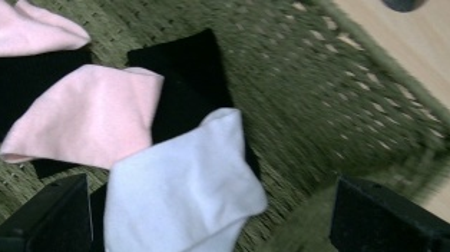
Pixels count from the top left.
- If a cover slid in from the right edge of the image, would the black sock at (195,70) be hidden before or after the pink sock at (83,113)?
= before
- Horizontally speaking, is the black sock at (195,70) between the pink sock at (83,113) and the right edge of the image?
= yes
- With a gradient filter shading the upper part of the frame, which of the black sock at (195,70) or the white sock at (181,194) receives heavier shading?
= the black sock
